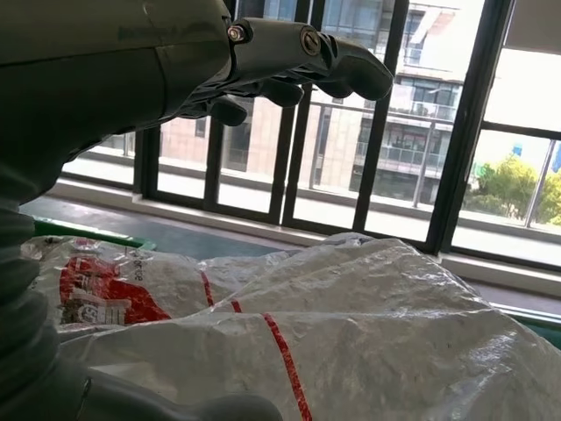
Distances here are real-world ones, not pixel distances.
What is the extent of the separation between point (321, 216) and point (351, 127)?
449 mm

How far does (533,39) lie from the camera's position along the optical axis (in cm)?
152.1

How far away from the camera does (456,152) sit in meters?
1.659

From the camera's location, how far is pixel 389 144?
1.770 meters

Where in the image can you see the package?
(341, 341)

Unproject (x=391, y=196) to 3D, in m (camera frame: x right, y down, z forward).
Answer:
(0.536, -0.070, 1.807)

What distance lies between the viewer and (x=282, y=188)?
6.085 feet

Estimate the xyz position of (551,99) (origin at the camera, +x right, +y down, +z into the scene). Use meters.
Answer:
(1.171, -0.479, 1.578)

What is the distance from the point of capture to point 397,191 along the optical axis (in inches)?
70.81

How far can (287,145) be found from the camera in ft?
5.962

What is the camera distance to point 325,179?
184.3 centimetres

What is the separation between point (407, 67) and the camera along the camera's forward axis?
1.683 m
